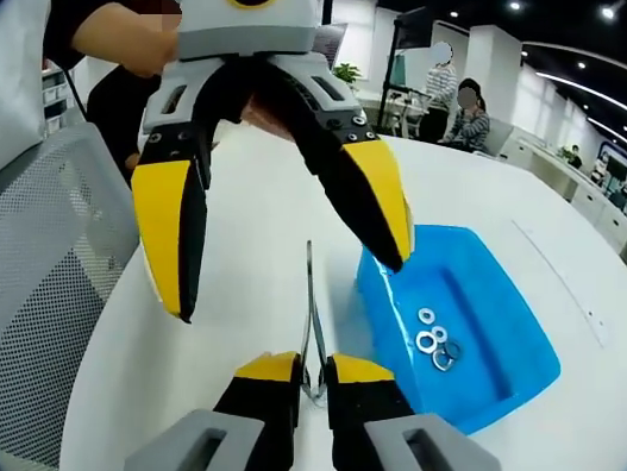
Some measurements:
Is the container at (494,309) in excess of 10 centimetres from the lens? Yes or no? Yes
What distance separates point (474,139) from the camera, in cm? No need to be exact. Roughly 162 centimetres
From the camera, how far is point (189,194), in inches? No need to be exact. Roughly 3 inches
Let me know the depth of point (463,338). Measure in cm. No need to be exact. Roughly 17 centimetres
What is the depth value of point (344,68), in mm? Roughly 2528 millimetres
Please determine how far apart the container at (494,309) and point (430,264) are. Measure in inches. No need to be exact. Roughly 3 inches
